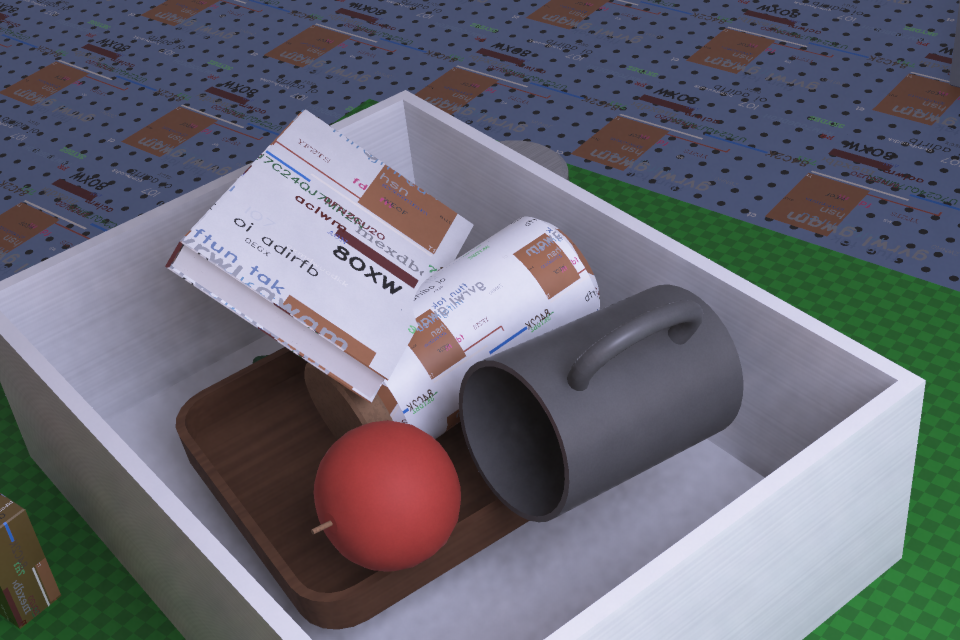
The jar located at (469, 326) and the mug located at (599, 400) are five inches apart.
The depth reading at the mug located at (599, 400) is twenty-five inches.
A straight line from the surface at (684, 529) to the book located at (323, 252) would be nine inches long.
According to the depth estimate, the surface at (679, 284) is thirty inches from the camera.
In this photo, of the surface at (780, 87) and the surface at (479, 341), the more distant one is the surface at (780, 87).
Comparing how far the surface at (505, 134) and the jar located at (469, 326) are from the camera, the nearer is the jar located at (469, 326).
